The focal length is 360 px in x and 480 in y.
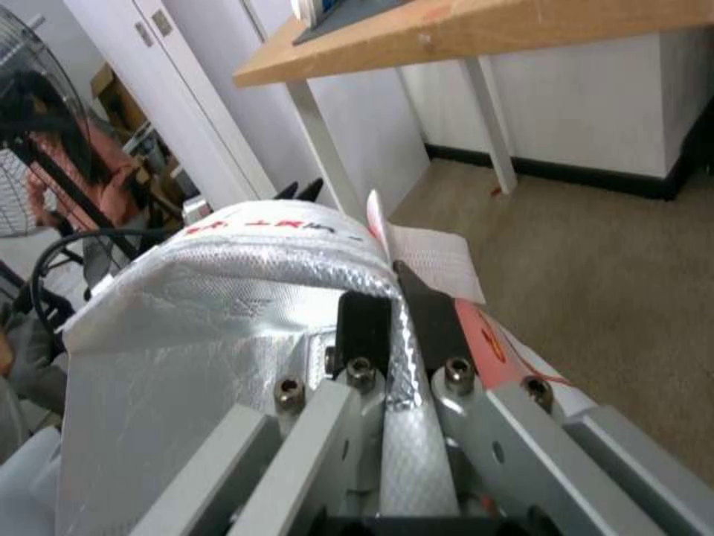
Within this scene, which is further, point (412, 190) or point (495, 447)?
point (412, 190)

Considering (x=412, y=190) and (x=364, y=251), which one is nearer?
(x=364, y=251)

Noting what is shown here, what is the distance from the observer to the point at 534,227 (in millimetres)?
1081

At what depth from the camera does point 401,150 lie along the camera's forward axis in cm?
151.1

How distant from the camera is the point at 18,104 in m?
0.972

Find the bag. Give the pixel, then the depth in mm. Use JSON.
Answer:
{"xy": [222, 320], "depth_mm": 180}

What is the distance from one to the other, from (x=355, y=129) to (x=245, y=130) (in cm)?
41.7

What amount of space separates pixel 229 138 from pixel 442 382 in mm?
1074

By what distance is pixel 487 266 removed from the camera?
110.0cm

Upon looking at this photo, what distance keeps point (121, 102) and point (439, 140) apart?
3.360m

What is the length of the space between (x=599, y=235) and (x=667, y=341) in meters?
0.279

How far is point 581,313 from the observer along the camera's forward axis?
85.8cm

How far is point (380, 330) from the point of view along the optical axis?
0.113 m

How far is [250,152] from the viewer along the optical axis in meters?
1.095

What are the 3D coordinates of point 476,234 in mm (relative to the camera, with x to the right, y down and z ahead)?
(391, -89, 1199)

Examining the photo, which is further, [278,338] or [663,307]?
[663,307]

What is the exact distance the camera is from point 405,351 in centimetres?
10.5

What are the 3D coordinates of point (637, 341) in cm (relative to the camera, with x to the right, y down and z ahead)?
(59.1, 11.2, 75.7)
